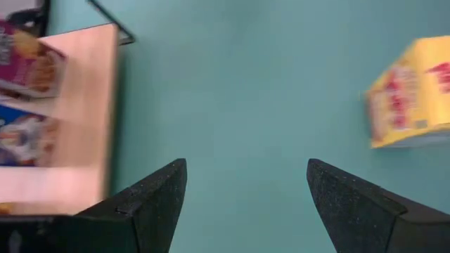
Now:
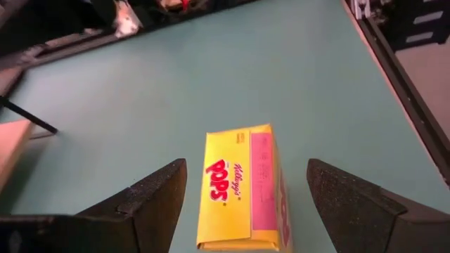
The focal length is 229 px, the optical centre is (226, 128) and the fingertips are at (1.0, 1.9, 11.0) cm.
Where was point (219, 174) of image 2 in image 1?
[448, 73]
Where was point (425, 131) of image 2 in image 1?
out of view
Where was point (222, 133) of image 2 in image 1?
[440, 38]
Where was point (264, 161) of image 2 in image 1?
out of view
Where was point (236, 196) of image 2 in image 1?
out of view
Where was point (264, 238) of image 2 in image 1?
out of view
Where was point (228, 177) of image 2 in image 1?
out of view
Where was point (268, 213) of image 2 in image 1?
out of view
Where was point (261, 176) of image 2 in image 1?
out of view
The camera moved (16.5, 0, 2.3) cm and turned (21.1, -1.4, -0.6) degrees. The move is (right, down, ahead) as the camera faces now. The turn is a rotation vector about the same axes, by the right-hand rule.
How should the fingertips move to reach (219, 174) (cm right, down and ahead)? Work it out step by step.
Same point in image 1: (448, 73)
Lens distortion: small
Without the rotation = (448, 73) rotated by (-21.1, 1.4, 0.6) degrees = (455, 161)
Parallax in x = 455 - 219 = 236 px
Pixels from centre = 455 - 226 = 229 px
Depth = (focal length * move right - pixels from centre * move ahead) / parallax = (229 * 16.5 - 229 * 2.3) / 236 = (3778.5 - 526.7) / 236 = 3251.8 / 236 = 13.8 cm
Right of the camera = (x - centre x) * depth / focal length = (219 - 226) * 13.8 / 229 = -0.4 cm
Down from the camera = (y - centre y) * depth / focal length = (174 - 128) * 13.8 / 229 = 2.8 cm
From the fingertips = (right, down, depth) - fingertips = (-0.4, 2.8, 13.8) - (1.0, 1.9, 11.0) = (-1.4, 0.9, 2.8) cm
If I closed now, would that point be between the fingertips? no
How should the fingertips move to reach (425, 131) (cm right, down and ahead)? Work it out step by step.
Same point in image 1: out of view, so can't triangulate
Depth: about 22.5 cm
Right of the camera: about 19.8 cm
Down from the camera: about 0.2 cm
From the fingertips = (right, down, depth) - fingertips = (19.8, 0.2, 22.5) - (1.0, 1.9, 11.0) = (18.8, -1.7, 11.5) cm
If I closed now, would that point be between the fingertips? no
